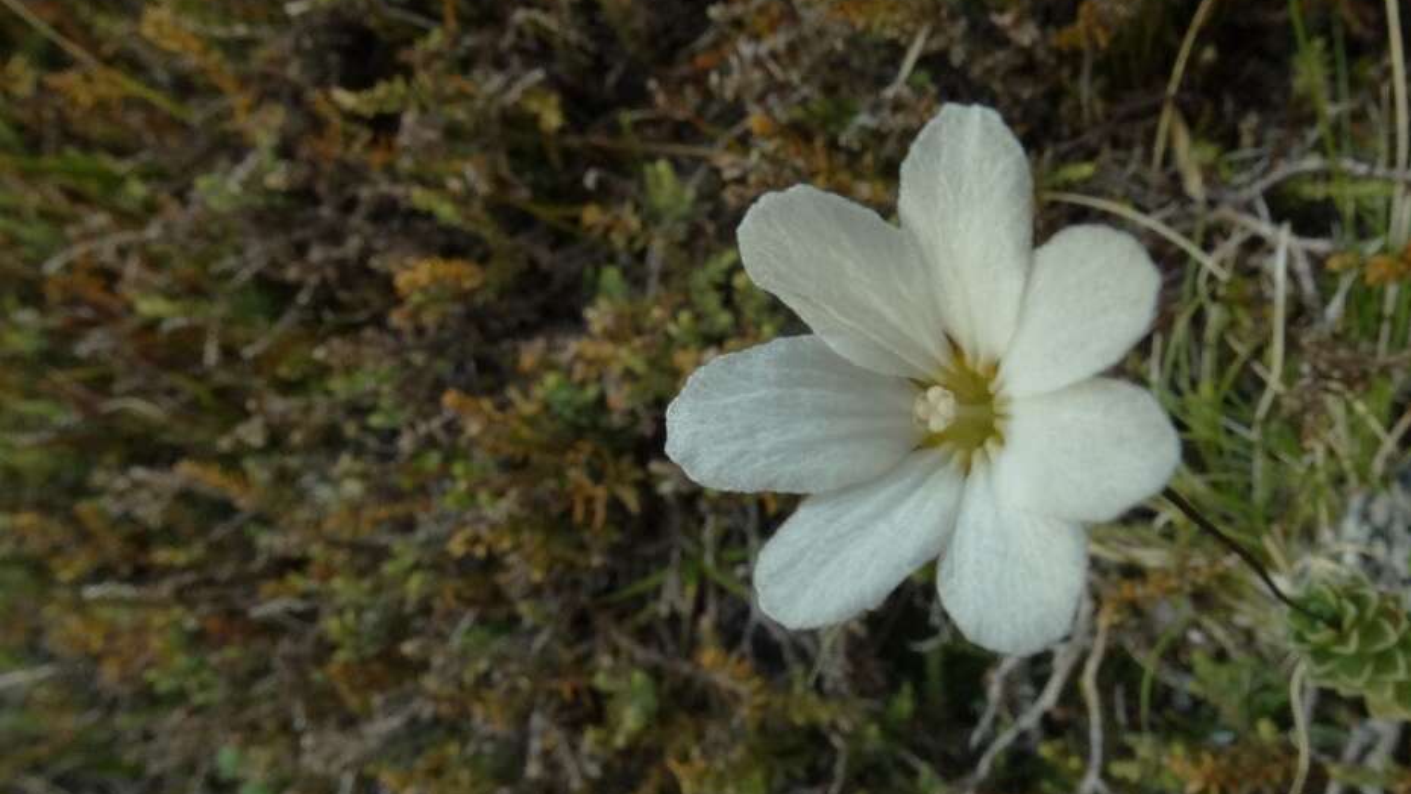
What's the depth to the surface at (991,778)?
12.7 cm
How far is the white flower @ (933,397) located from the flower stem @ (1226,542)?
1.7 cm
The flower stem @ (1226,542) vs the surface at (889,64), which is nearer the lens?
the flower stem @ (1226,542)
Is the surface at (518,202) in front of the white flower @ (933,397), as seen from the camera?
nope
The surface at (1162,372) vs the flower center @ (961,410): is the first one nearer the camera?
nope
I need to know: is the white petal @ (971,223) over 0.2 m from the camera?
nope
